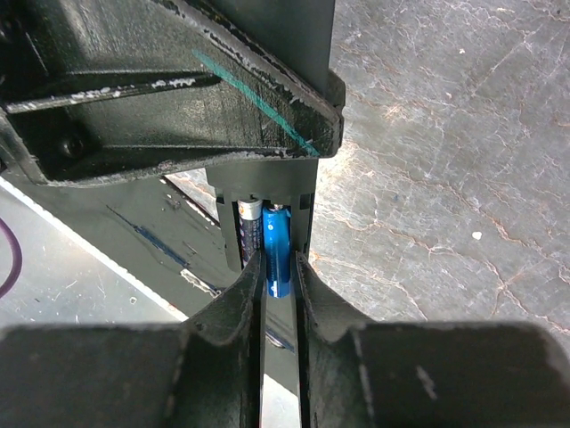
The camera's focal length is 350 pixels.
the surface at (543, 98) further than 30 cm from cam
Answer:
No.
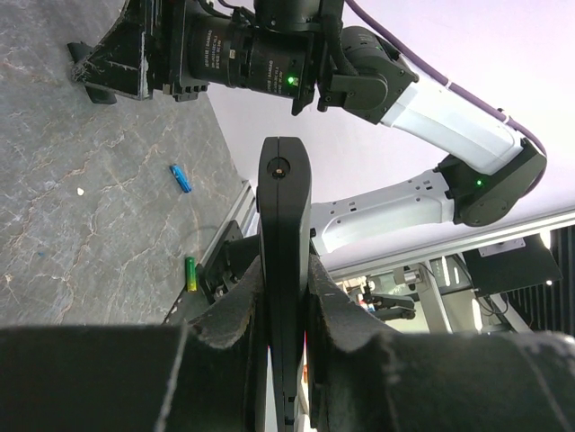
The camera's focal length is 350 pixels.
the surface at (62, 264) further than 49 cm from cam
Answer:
No.
